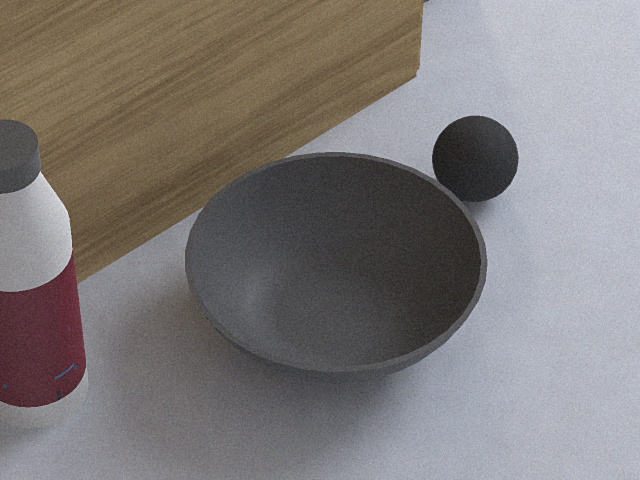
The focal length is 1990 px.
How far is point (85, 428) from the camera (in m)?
0.89
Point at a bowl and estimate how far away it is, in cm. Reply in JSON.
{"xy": [336, 265], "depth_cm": 95.7}
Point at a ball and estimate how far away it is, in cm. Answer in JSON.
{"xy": [475, 158], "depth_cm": 96.3}
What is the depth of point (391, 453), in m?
0.88
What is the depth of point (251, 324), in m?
0.93
